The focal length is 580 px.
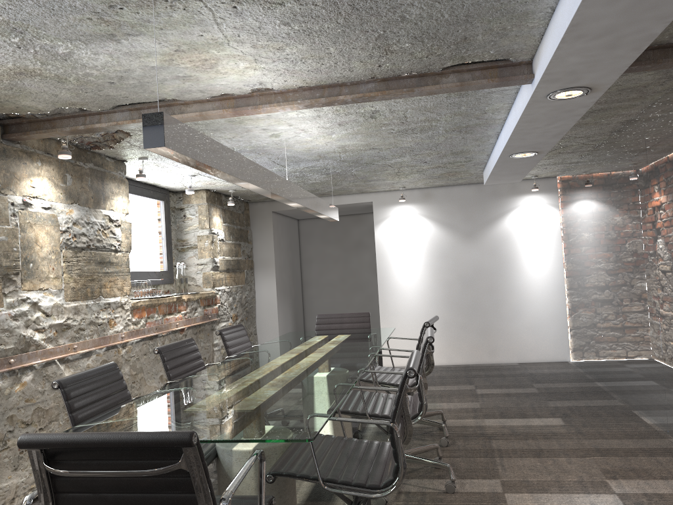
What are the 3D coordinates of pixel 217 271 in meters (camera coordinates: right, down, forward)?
(-1.27, 0.20, 6.25)

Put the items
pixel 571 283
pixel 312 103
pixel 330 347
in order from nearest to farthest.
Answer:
1. pixel 312 103
2. pixel 330 347
3. pixel 571 283

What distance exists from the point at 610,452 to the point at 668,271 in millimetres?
1177

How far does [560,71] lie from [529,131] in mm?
1189

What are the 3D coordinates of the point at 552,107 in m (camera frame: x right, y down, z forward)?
(1.16, -0.78, 3.14)

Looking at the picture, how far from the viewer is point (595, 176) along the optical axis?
5.16 meters

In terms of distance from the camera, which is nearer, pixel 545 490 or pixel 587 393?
pixel 545 490

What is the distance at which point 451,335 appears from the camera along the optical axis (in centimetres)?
698

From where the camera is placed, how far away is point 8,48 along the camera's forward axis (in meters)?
2.28

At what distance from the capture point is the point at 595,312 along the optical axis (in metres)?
5.46

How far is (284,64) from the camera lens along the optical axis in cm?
263

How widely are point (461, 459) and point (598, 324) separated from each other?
2535 millimetres

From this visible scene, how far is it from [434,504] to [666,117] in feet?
8.62

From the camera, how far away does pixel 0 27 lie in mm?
2097

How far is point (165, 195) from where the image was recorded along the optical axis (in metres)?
5.96

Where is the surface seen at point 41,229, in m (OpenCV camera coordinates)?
(-1.78, -0.14, 3.52)

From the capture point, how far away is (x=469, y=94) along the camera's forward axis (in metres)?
3.28

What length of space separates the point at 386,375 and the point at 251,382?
162 cm

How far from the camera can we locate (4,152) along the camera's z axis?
326 centimetres

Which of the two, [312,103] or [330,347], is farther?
[330,347]

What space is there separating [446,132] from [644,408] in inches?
97.8

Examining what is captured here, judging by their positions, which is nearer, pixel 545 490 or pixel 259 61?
pixel 259 61

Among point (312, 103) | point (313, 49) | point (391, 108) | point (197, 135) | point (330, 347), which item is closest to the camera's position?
point (197, 135)
